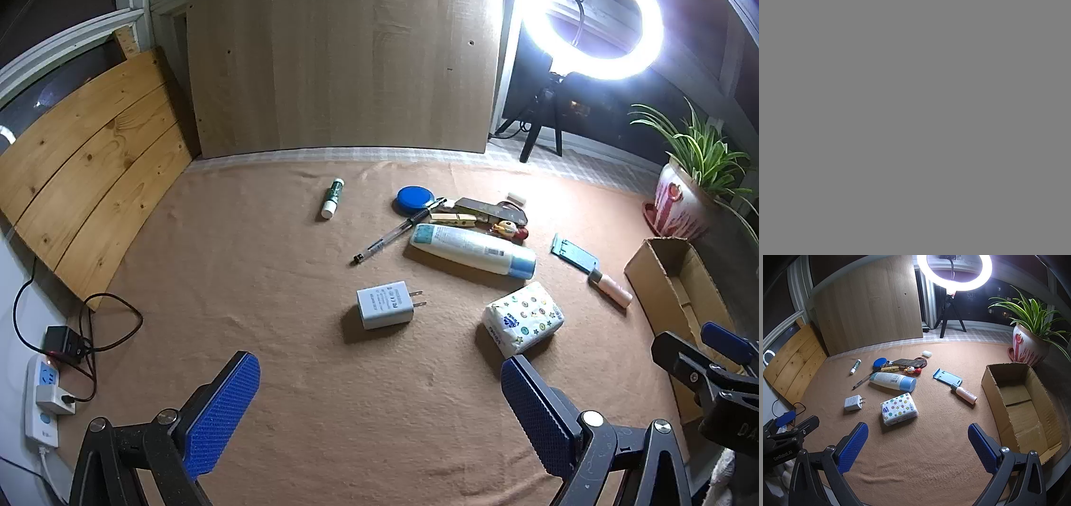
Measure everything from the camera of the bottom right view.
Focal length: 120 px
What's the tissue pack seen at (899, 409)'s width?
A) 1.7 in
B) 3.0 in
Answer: B) 3.0 in
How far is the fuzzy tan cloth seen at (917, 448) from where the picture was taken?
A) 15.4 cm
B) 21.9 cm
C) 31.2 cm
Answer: B) 21.9 cm
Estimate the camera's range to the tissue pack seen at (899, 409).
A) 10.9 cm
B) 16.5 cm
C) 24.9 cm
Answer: C) 24.9 cm
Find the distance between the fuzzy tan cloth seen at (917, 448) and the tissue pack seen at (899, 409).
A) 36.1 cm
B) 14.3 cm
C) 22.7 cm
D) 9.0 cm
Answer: D) 9.0 cm
